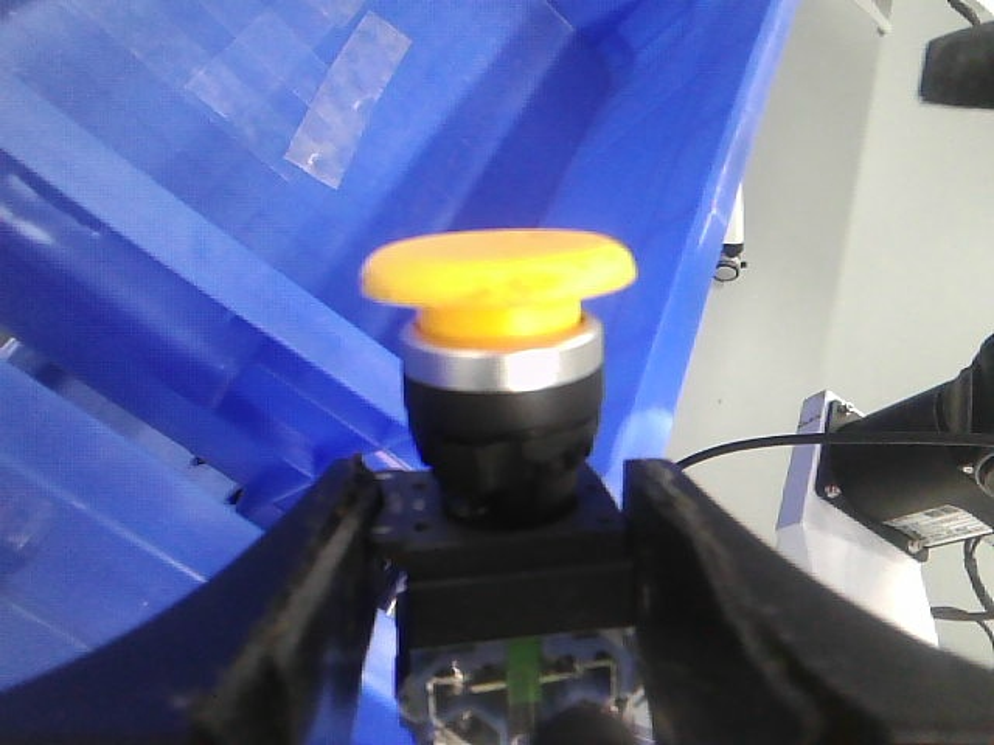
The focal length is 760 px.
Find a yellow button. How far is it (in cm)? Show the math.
Position in the image: (488, 287)
Endpoints: (364, 288), (618, 288)
Span in pixels = 618 − 364 = 254 px
True span ≈ 3.4 cm
Depth = focal length × true span ÷ span in pixels = 760 × 3.4 ÷ 254 = 10.2 cm
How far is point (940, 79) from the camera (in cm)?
27.4
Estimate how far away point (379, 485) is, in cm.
11.6
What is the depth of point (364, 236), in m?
0.40
